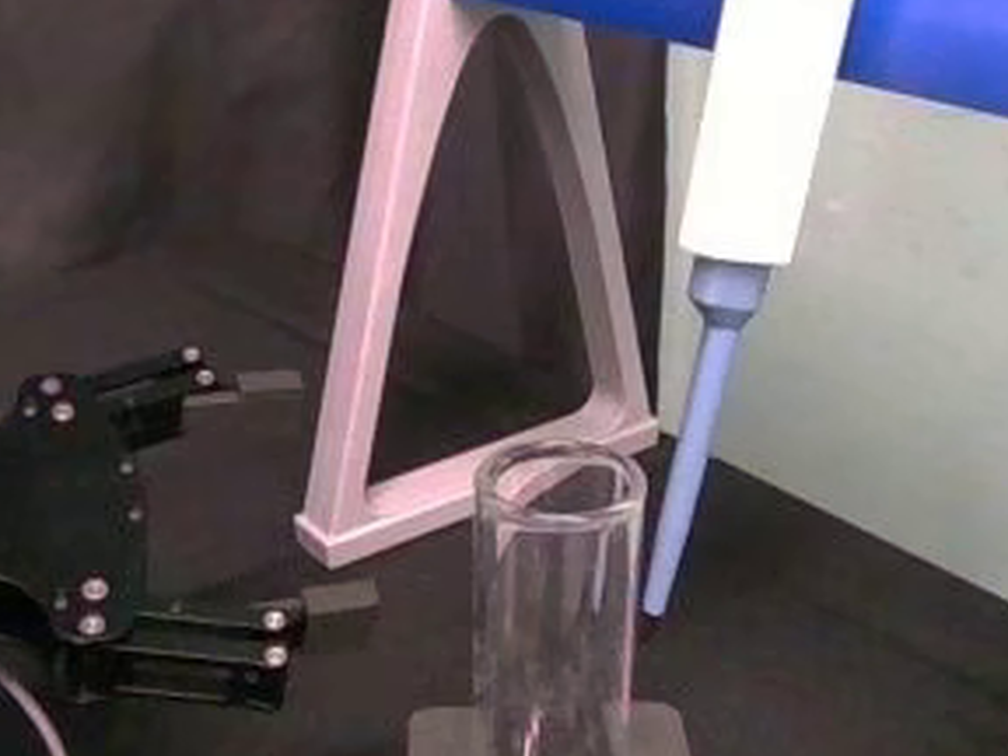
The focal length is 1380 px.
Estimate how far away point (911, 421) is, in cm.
87.1
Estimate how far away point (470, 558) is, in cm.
51.3
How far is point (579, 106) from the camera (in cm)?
50.9
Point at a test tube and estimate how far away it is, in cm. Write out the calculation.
Pixel: (561, 477)
Endpoints: (481, 735), (624, 735)
Span in pixels = 624 - 481 = 143 px
Real span ≈ 1.5 cm
Depth = focal length * real span / span in pixels = 1380 * 1.5 / 143 = 14.5 cm
